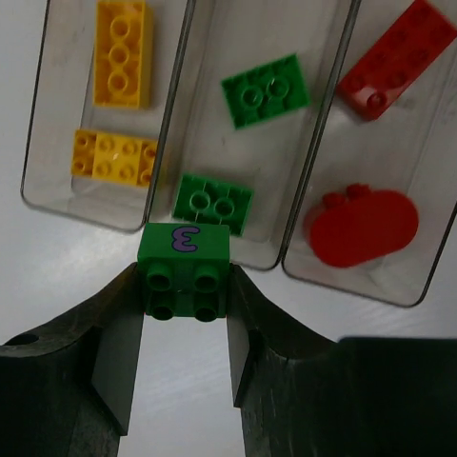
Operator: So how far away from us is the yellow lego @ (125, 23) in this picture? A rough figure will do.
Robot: 23 cm
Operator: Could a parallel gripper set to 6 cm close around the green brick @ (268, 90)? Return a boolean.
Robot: true
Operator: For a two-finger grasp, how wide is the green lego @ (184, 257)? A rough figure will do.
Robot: 3 cm
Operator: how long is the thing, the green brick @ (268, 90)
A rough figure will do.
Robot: 5 cm
